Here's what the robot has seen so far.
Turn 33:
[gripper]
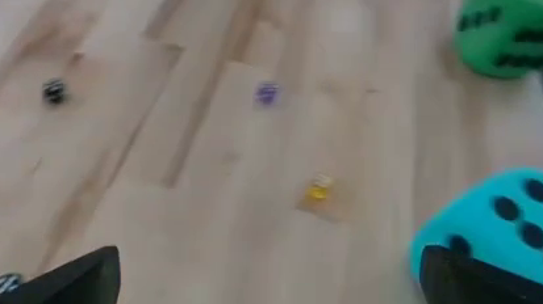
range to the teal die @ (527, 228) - 23.0 centimeters
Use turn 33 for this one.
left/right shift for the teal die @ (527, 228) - right: 14.9 centimeters
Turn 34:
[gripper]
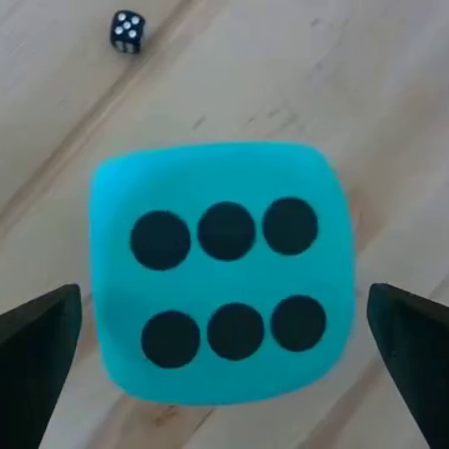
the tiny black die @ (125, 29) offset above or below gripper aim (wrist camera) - up: 7.7 centimeters
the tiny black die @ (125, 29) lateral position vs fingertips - left: 3.9 centimeters
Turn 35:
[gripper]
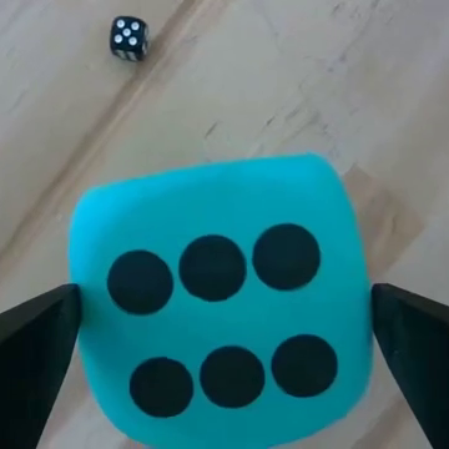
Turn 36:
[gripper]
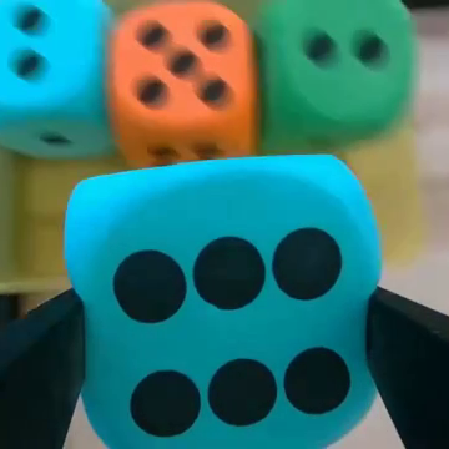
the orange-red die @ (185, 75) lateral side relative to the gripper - left
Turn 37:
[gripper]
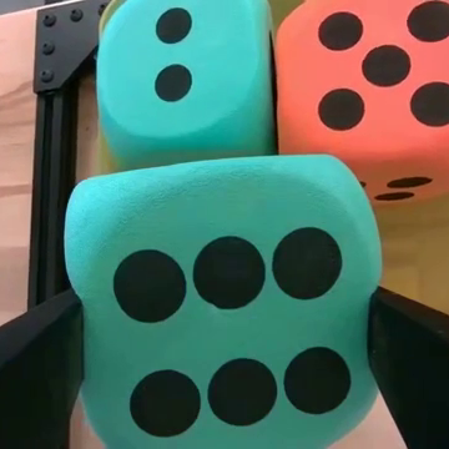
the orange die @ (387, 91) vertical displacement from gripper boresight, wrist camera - up: 5.2 centimeters
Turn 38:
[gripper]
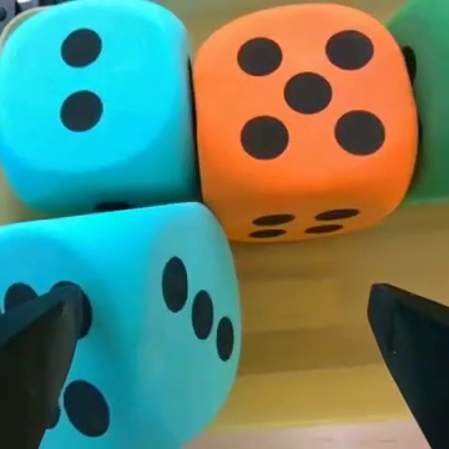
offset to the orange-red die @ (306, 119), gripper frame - right: 3.0 centimeters, up: 4.3 centimeters, forward: 4.9 centimeters
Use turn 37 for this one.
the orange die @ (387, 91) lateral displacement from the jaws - right: 6.2 centimeters
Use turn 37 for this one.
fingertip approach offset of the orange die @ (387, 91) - 6.0 centimeters
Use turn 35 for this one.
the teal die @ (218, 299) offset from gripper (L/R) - left: 0.3 centimeters
